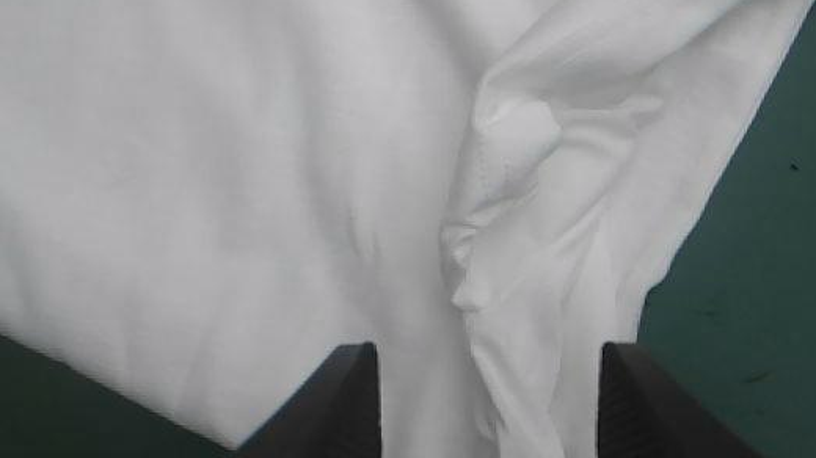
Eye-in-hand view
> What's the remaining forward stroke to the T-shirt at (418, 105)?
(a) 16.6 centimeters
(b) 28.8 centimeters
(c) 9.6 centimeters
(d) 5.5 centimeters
a
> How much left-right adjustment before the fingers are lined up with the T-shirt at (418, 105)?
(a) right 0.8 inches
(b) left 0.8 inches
b
